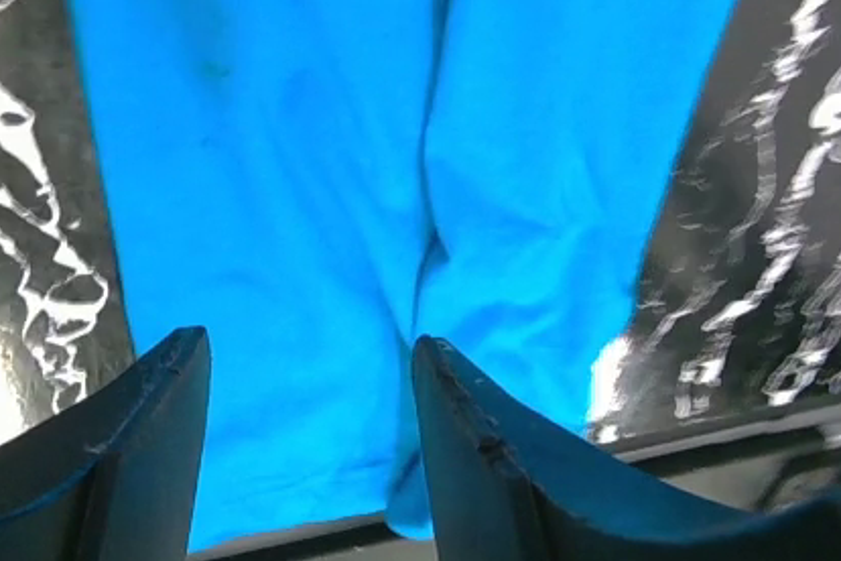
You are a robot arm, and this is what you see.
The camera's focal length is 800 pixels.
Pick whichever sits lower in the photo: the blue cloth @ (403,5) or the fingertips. The fingertips
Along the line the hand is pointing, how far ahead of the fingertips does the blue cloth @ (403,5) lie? 0.105m
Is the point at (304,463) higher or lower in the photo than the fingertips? Lower
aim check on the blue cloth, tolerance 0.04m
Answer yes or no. Yes
